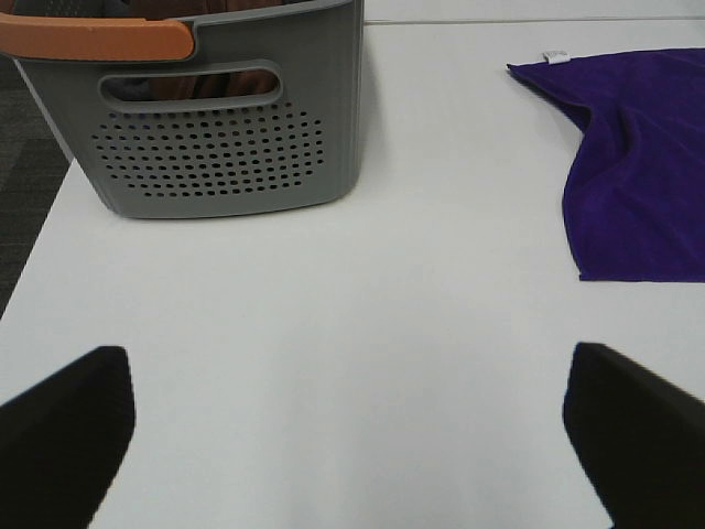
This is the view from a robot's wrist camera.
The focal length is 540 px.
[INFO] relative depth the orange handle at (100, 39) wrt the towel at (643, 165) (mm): -181
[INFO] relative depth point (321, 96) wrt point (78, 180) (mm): -123
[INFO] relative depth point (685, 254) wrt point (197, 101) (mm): 71
